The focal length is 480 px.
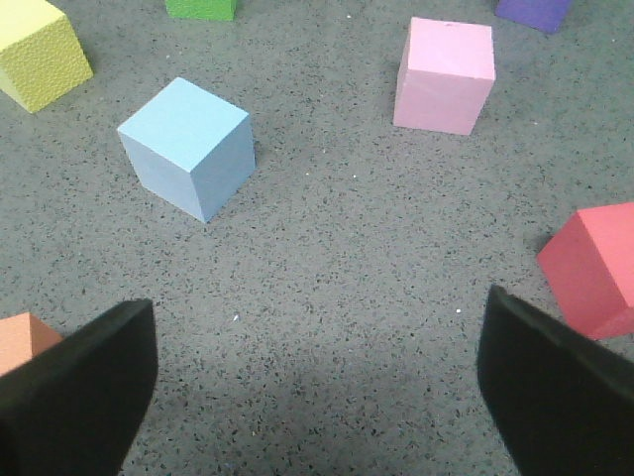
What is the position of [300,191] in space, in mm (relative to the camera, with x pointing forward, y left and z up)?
(359, 13, 18)

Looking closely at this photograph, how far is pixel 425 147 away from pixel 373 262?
11.3 centimetres

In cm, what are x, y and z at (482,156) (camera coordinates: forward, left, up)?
(38.3, -13.0, 4.7)

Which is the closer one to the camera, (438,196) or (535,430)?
(535,430)

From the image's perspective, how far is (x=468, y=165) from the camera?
1.241 ft

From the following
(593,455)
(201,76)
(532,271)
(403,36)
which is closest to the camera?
(593,455)

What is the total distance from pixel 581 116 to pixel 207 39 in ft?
1.091

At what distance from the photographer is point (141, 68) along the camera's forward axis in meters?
0.421

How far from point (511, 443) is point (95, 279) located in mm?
289

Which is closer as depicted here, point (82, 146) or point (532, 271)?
point (532, 271)

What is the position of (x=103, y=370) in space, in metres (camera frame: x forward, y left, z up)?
(0.081, 0.035, -0.025)

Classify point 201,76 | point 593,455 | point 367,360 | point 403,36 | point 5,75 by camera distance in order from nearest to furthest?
1. point 593,455
2. point 367,360
3. point 5,75
4. point 201,76
5. point 403,36

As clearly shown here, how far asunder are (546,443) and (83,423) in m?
0.075

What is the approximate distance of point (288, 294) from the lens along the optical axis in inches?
12.43

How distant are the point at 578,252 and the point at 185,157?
242mm

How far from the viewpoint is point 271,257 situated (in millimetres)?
330

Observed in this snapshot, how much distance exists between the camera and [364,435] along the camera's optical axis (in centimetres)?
27.2

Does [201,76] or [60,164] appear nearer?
[60,164]

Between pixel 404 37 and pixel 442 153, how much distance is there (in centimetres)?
14.0

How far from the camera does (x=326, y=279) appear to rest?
0.322 metres

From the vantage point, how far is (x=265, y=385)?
11.23 inches

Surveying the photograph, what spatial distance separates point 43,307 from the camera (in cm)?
30.5

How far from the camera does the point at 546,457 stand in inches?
3.22
